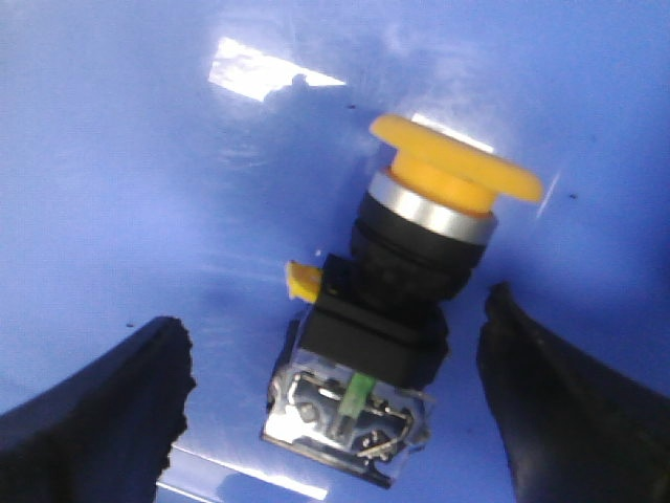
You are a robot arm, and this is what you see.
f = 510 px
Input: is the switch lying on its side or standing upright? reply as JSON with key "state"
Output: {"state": "lying on its side"}
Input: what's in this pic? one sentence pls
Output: A push-button switch with a yellow mushroom-style head, a black body and a clear contact block lies on a shiny blue surface, with two dark gripper fingers at the bottom corners.
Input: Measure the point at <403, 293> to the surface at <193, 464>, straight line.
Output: 90 mm
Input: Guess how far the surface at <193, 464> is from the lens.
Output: 154 mm
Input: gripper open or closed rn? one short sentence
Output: The gripper is open.
